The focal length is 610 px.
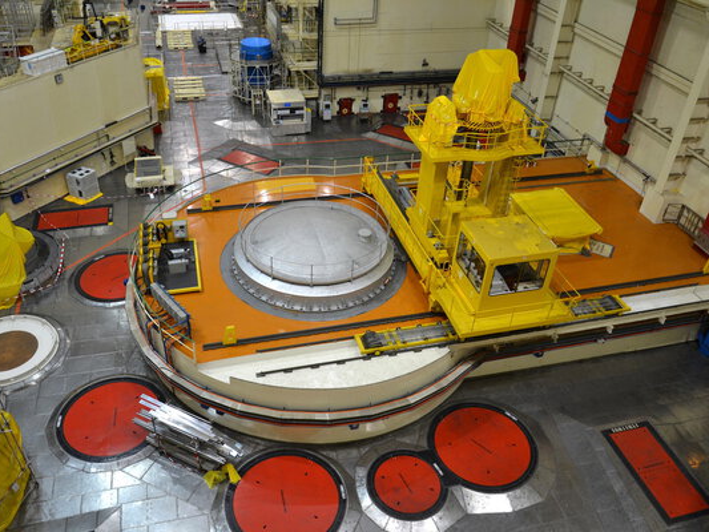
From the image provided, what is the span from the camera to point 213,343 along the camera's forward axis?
11.3 meters

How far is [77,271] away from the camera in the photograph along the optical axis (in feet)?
50.9

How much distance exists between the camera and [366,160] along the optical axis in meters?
15.9

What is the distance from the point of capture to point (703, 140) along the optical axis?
48.5 feet

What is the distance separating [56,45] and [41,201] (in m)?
4.92

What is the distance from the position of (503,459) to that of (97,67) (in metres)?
15.7

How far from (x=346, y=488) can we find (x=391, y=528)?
1.06m

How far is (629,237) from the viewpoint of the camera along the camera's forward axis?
49.1ft

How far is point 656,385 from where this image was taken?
44.2 ft

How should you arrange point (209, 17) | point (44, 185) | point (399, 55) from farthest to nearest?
1. point (209, 17)
2. point (399, 55)
3. point (44, 185)

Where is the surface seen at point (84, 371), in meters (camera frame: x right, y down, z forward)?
(-5.74, 2.25, 12.84)

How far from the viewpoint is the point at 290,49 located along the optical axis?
24405 millimetres

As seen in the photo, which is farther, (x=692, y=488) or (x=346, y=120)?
(x=346, y=120)

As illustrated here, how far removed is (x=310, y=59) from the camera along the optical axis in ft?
78.0

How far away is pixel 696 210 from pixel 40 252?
16.8 metres

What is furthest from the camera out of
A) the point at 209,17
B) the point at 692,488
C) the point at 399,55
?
the point at 209,17

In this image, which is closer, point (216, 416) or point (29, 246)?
point (216, 416)

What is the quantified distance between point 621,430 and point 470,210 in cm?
543

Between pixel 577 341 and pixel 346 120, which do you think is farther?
pixel 346 120

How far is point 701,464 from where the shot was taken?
38.8 ft

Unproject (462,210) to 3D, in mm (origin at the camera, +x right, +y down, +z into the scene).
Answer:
(2316, -1188, 13169)

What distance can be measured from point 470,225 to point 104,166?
13.2 m

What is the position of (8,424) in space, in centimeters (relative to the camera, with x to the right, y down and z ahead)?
(-583, 268, 1015)
